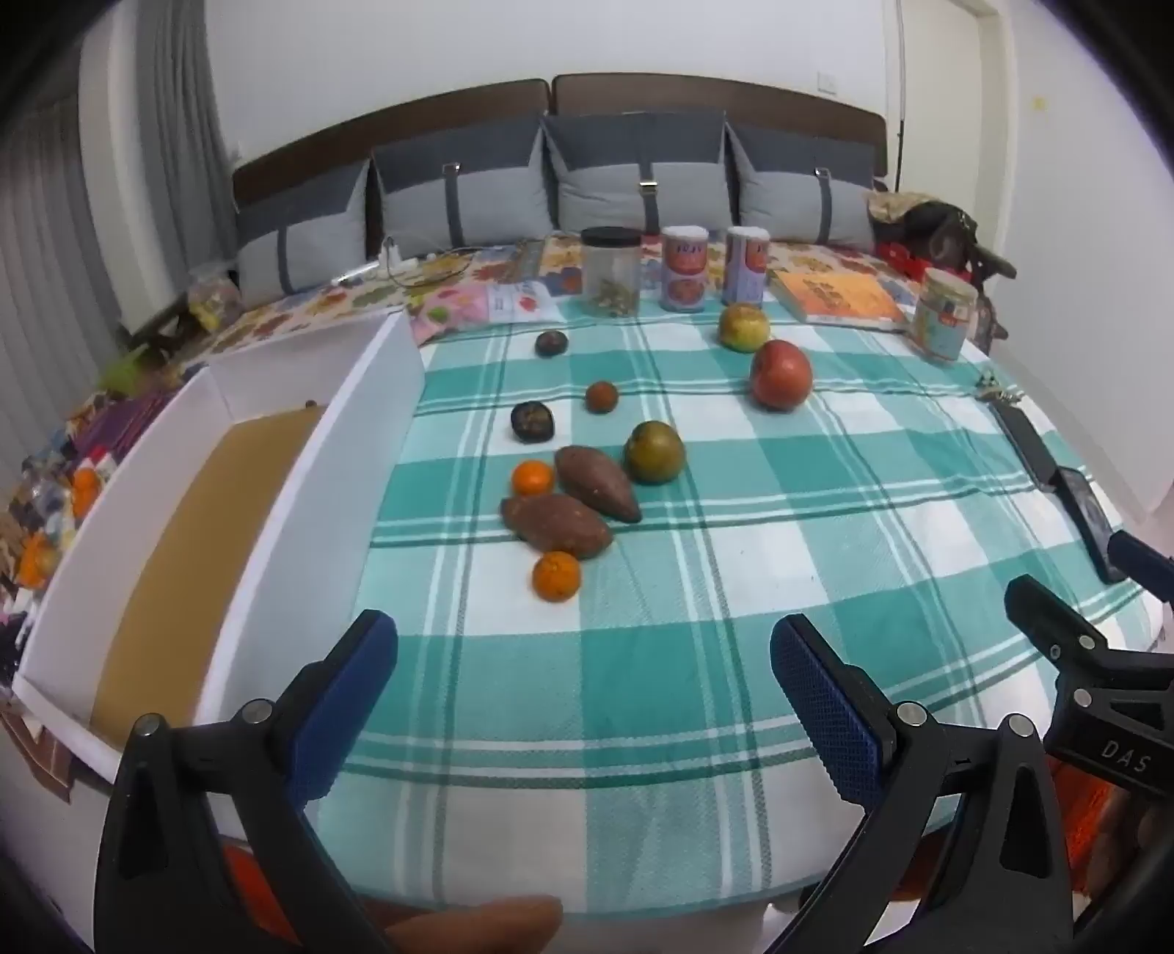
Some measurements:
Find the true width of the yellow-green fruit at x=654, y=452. 1.8 inches
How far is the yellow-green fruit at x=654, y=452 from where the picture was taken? 13.4 inches
